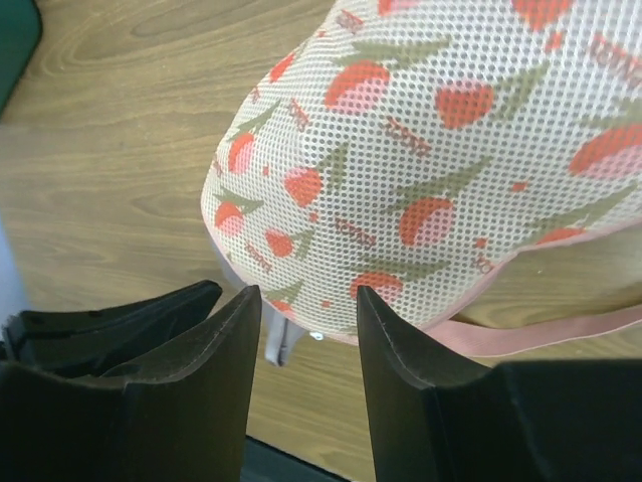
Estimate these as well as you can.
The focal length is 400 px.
Less than 7 cm between the lens and point x=485, y=148?
no
Is point x=335, y=211 set back farther from the camera than point x=39, y=308?
no
How big is the depth gap between point x=65, y=124 and point x=115, y=324? Answer in cm. Use a full sentence.
How much farther point x=65, y=124 is than point x=115, y=324 from the camera: 17.3 cm.
depth of point x=192, y=231
Answer in cm. Use a full sentence.
The camera's distance to point x=192, y=231 comes out to 36.6 cm.
What is the distance between the camera and point x=500, y=313? Answer in cm. Use a full sentence.
From where the picture was taken, point x=500, y=313 is about 23.6 cm away.
